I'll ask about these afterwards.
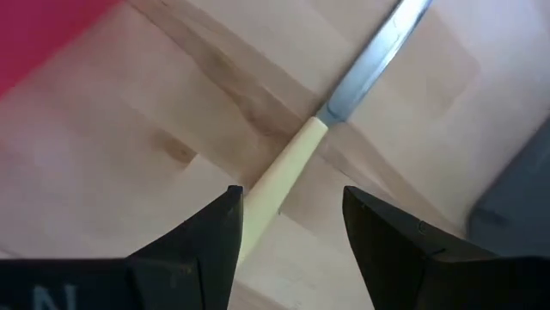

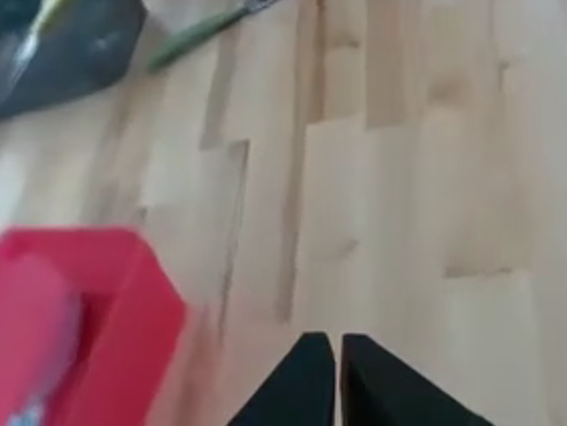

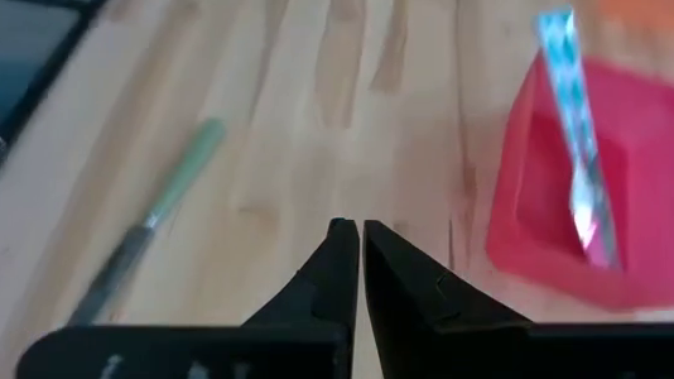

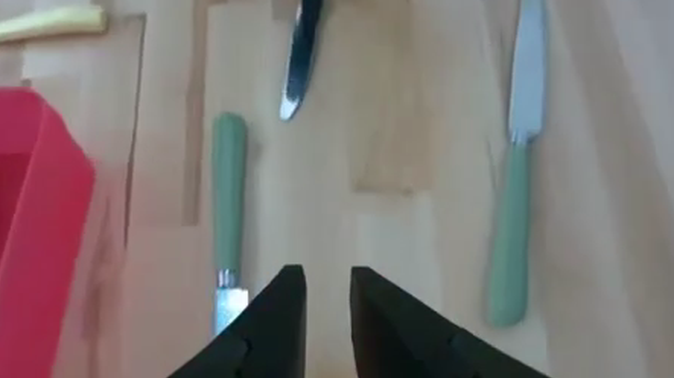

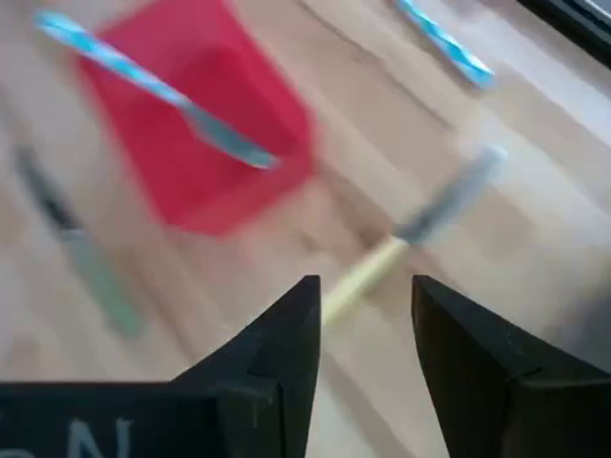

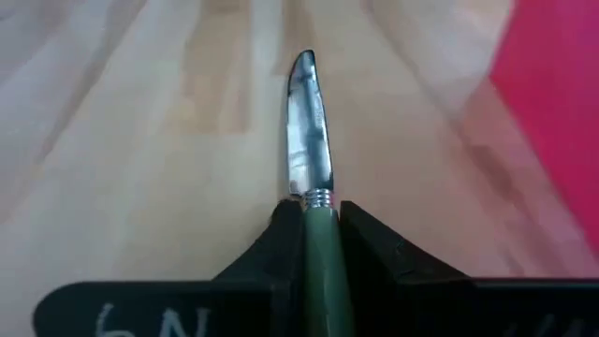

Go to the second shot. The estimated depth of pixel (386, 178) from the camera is 0.41 meters.
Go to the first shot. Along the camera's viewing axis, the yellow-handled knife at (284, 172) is 0.14 meters out.
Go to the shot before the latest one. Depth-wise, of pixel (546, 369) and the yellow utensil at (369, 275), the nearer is pixel (546, 369).
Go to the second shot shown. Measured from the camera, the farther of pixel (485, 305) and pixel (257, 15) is pixel (257, 15).
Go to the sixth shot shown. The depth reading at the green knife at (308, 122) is 0.12 meters.
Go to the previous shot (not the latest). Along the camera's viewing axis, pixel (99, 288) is 0.35 meters out.
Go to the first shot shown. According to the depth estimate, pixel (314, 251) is 0.16 meters from the camera.
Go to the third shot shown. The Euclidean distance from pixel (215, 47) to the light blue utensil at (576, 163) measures 0.34 meters.
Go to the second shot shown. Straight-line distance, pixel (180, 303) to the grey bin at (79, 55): 0.29 meters.
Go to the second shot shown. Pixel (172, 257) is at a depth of 0.44 meters.
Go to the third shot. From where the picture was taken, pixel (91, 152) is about 0.33 meters away.
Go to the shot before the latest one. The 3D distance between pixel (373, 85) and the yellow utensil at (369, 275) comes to 0.16 meters.
